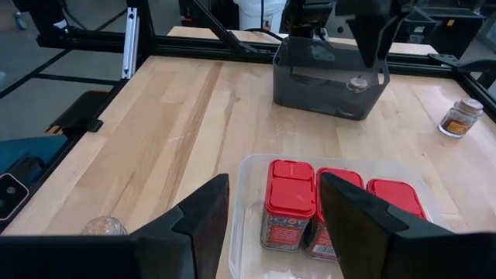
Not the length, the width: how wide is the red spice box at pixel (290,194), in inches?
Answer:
Just about 1.8 in.
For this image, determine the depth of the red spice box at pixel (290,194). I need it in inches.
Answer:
Roughly 9.4 in from the viewpoint.
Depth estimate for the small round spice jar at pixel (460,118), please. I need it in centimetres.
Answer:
It's about 41.2 cm away.
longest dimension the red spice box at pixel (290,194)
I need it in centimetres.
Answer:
Roughly 9.6 cm.
